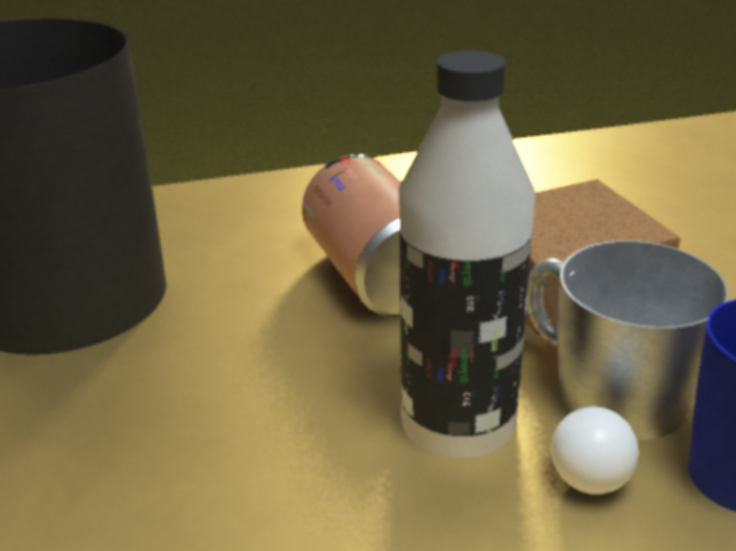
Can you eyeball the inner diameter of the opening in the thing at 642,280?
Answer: 8.5 cm
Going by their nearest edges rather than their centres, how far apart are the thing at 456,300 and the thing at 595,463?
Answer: 2.8 cm
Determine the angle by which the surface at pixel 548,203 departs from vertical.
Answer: 90 deg
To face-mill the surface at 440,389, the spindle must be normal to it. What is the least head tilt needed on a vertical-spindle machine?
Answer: 90 deg
